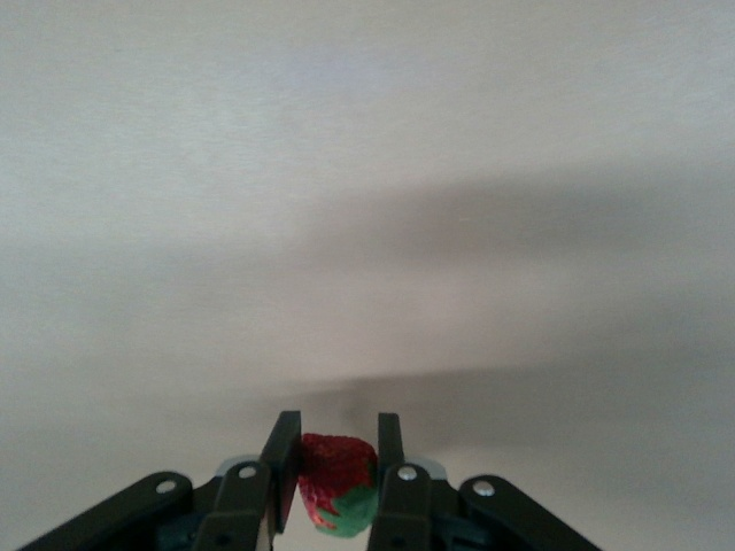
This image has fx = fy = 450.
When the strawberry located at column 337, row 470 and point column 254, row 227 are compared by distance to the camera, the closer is the strawberry located at column 337, row 470.
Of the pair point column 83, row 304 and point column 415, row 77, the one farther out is point column 83, row 304.
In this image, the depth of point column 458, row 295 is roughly 17.3 centimeters.
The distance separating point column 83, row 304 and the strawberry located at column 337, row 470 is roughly 13.1 centimeters.
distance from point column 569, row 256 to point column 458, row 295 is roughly 4.3 centimeters
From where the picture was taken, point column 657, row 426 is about 17.8 centimeters away.
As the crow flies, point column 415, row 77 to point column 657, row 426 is 16.6 centimeters.
